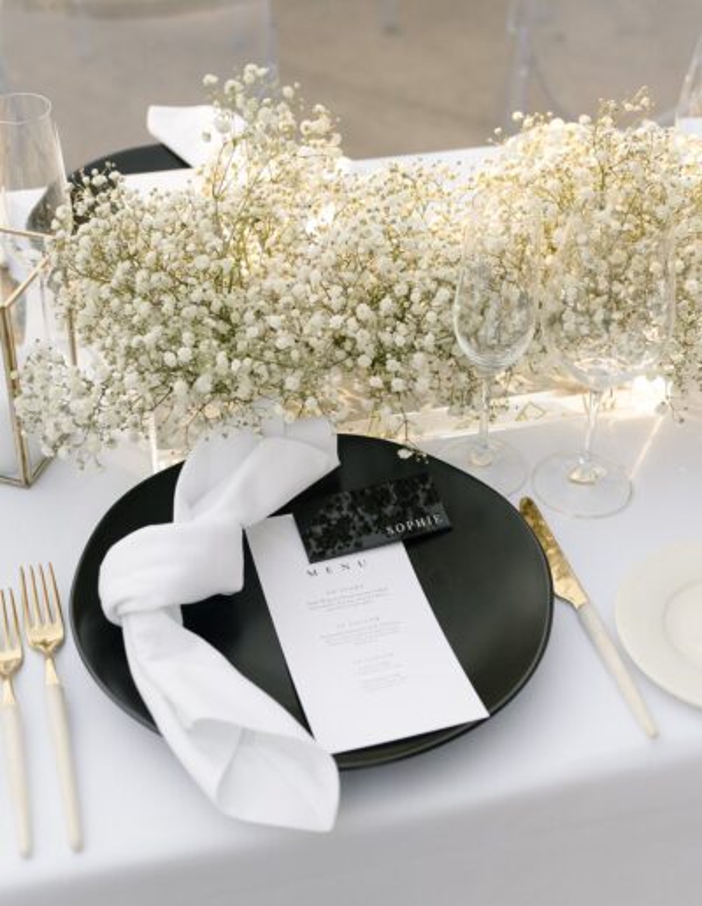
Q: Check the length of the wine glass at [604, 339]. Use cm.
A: 19.3
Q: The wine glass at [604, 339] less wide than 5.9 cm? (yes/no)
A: No.
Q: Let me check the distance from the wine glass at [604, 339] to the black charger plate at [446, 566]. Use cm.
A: 17.5
